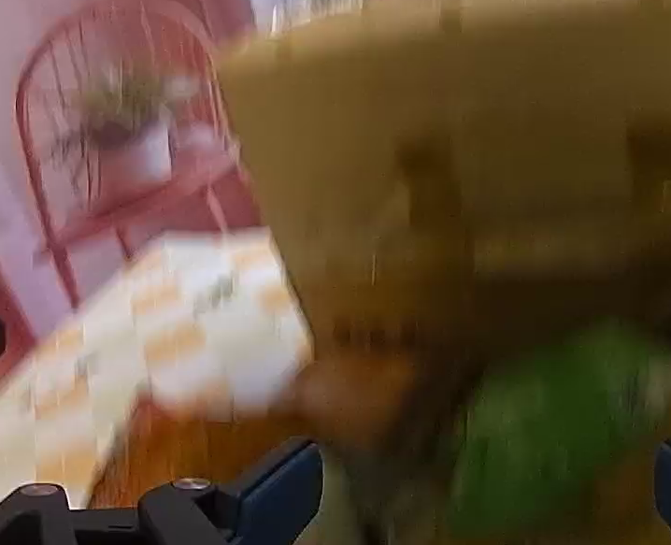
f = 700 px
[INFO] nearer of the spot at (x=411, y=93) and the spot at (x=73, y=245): The spot at (x=411, y=93).
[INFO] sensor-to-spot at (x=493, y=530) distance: 22.6 cm.
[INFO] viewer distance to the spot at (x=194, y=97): 124.2 cm.
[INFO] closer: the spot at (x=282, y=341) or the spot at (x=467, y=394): The spot at (x=467, y=394).
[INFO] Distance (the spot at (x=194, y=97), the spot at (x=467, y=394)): 100.8 cm.
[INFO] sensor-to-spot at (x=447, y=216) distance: 33.4 cm.
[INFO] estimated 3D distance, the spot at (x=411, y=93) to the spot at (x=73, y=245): 96.9 cm.
